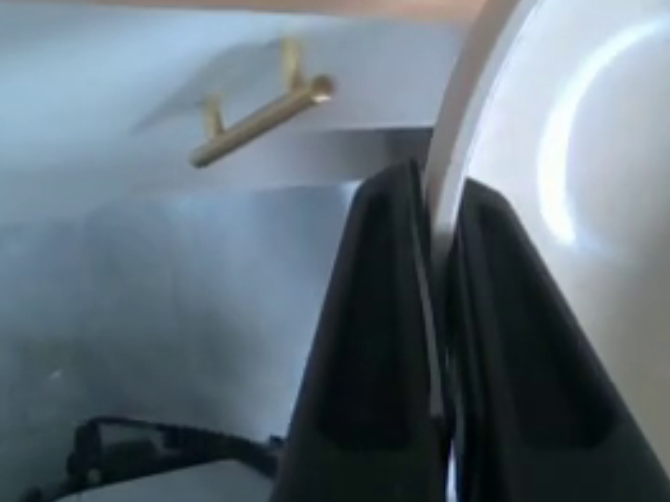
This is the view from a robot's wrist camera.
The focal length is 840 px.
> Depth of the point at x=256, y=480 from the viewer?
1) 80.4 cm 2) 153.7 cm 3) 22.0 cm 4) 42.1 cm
1
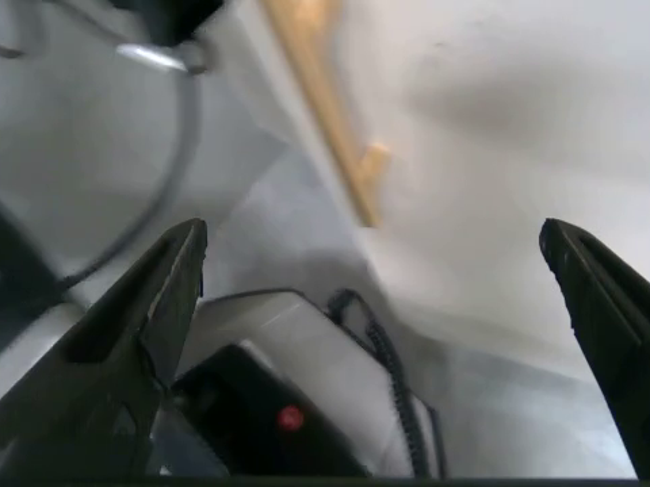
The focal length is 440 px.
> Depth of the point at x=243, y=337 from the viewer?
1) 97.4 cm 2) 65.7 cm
2
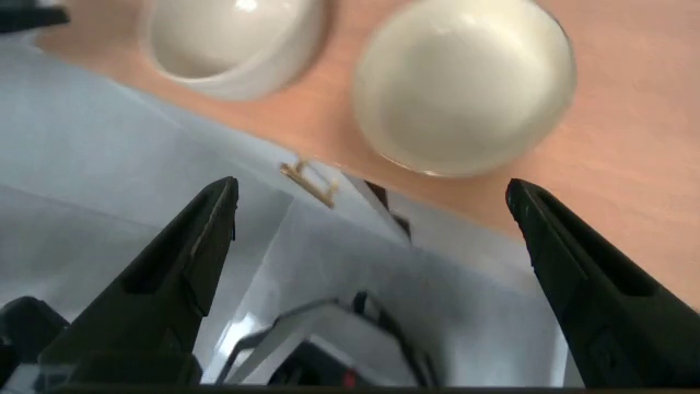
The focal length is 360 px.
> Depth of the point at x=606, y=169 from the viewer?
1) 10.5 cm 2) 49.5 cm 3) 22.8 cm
3
